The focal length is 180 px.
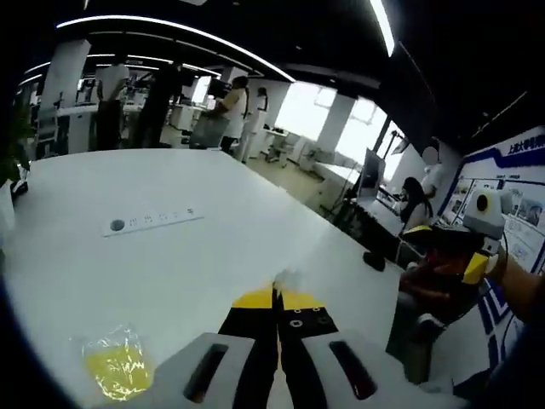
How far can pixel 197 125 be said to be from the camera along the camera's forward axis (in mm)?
2006

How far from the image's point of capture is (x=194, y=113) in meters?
4.753

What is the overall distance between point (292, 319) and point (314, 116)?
544.7cm

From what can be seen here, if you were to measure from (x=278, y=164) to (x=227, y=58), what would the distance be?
3876 mm

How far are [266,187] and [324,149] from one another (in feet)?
14.308

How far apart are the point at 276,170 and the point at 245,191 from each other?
3.537 meters

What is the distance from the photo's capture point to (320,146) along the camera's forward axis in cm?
475.8

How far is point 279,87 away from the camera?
5.195 metres

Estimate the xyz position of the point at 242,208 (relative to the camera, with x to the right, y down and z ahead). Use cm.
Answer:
(-11.1, 1.3, 58.8)

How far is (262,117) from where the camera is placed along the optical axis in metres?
3.384

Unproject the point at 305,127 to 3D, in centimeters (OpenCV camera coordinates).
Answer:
(85.8, -226.1, 492.9)

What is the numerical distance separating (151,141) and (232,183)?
7.717 ft

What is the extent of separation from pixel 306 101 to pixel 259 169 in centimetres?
284.5

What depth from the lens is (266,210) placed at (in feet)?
2.085

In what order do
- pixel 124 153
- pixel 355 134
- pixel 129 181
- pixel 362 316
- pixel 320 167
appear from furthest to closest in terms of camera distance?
pixel 355 134, pixel 320 167, pixel 124 153, pixel 129 181, pixel 362 316

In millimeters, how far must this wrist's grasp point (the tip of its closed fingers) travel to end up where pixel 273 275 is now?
281

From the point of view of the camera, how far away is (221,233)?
446 mm

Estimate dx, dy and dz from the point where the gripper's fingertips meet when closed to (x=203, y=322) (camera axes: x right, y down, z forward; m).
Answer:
(-0.114, 0.140, 0.105)

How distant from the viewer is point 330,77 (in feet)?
11.670

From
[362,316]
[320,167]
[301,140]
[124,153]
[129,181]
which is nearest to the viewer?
[362,316]

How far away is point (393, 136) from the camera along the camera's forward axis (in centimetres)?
141.1

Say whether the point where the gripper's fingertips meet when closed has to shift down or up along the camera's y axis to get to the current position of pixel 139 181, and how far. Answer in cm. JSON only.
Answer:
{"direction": "up", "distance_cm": 12.6}

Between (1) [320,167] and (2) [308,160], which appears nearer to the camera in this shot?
(1) [320,167]

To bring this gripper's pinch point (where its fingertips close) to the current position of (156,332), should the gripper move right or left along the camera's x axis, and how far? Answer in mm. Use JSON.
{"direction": "left", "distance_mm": 177}

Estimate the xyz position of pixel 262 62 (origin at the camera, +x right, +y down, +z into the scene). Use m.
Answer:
(-0.349, -3.695, 3.638)

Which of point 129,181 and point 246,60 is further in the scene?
point 246,60
